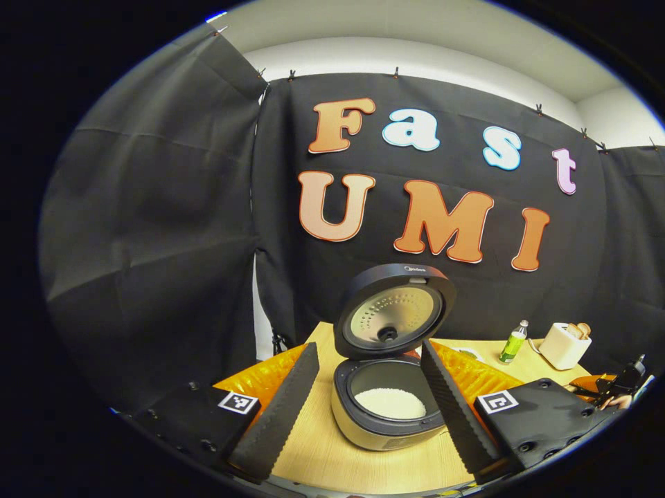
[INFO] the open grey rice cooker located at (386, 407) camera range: 35 centimetres.
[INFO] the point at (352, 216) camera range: 87 centimetres.
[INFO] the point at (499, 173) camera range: 67 centimetres.
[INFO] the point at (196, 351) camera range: 64 centimetres.
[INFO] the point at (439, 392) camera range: 9 centimetres.
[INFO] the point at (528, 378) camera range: 39 centimetres.
